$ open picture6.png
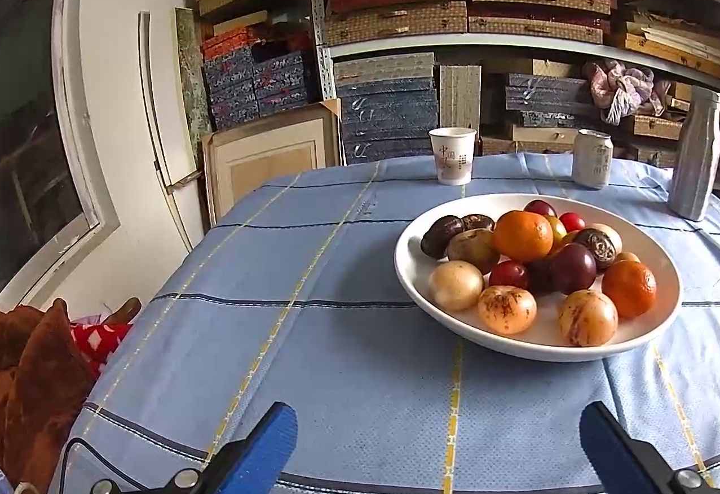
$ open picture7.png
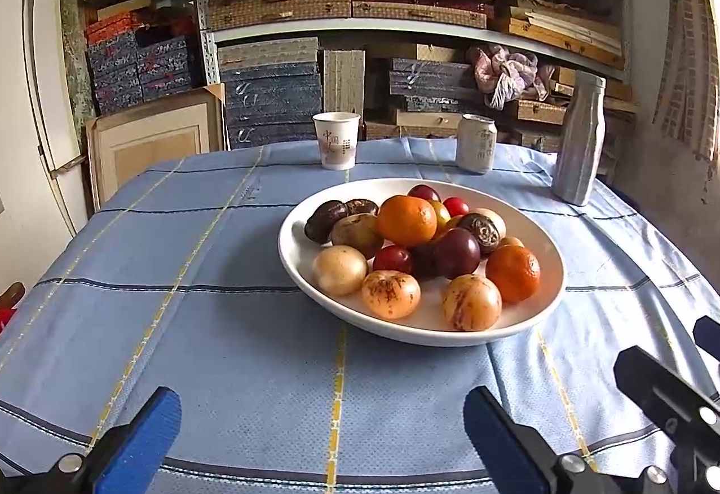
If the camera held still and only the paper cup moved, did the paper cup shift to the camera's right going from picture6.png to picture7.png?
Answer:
No.
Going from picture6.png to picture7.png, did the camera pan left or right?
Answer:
Right.
